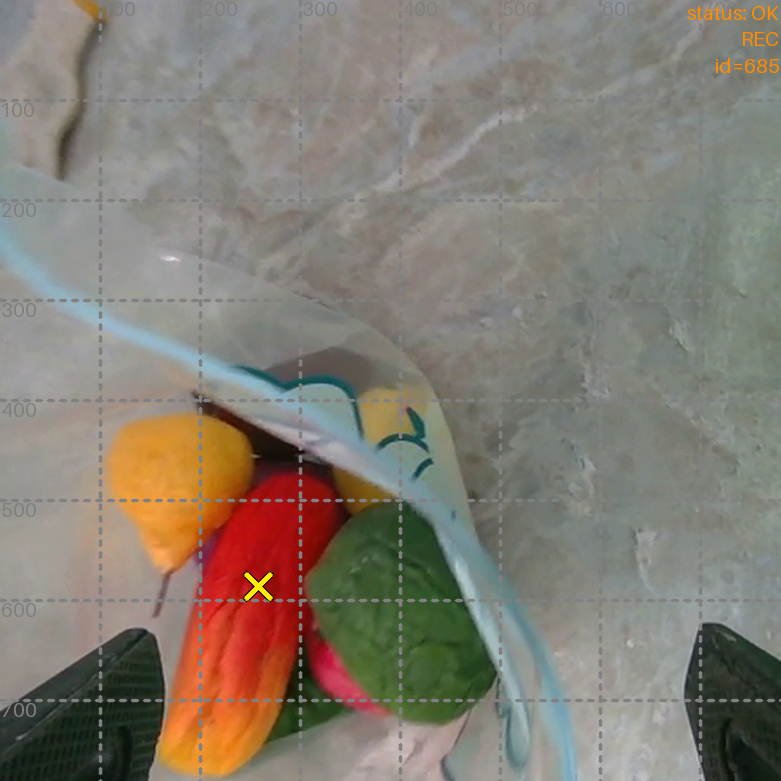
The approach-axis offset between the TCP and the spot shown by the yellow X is 12.4 cm.
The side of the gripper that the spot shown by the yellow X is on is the left.
